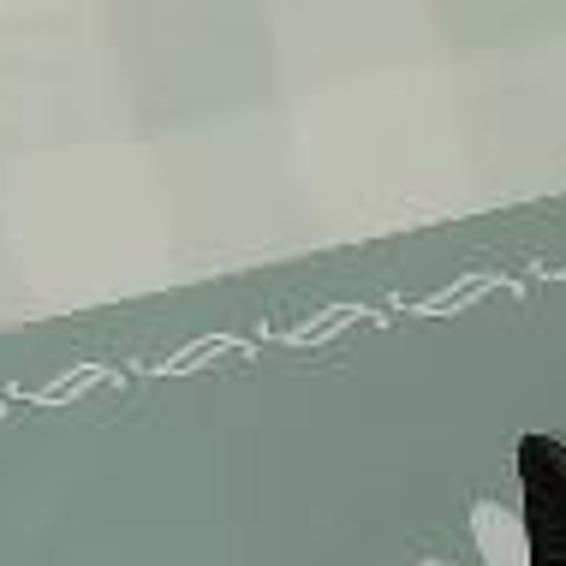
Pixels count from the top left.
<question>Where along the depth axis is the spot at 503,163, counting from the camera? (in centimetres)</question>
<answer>Approximately 34.6 cm.</answer>
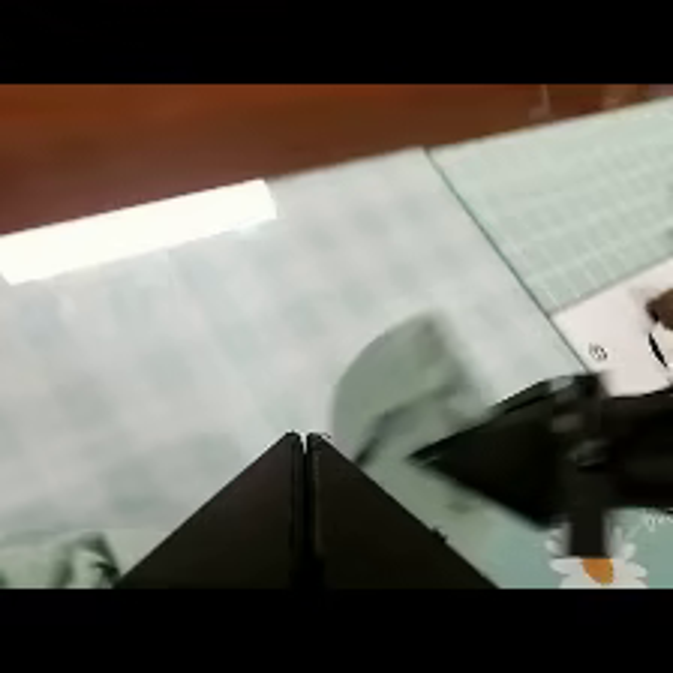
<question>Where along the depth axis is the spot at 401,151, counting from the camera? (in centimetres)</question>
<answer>Approximately 91.8 cm.</answer>
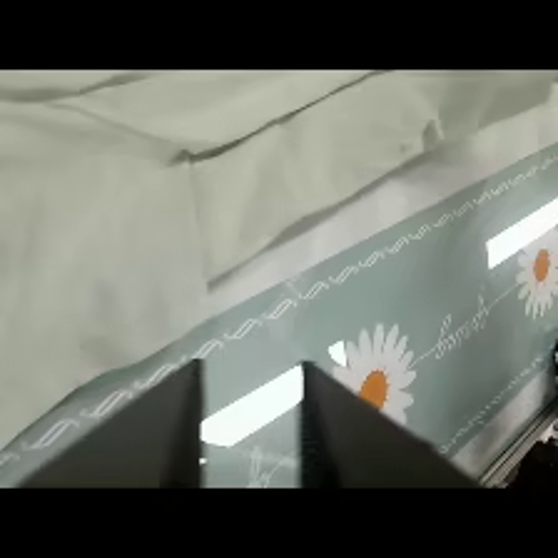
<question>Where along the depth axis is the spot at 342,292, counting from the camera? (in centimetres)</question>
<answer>Approximately 47.1 cm.</answer>
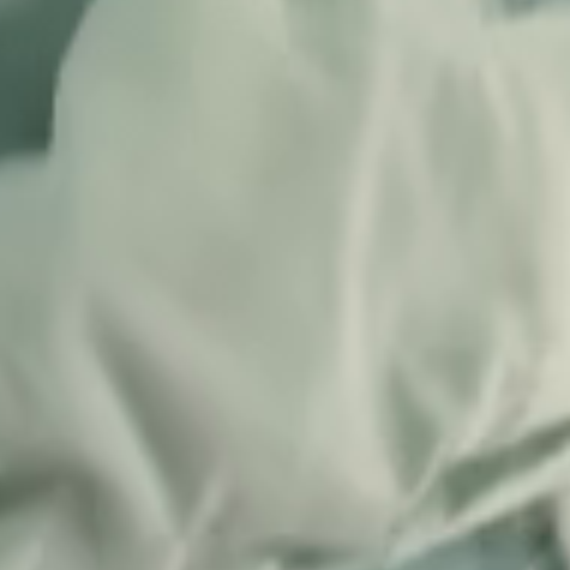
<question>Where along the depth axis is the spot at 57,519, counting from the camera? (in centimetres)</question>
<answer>Approximately 28.9 cm.</answer>
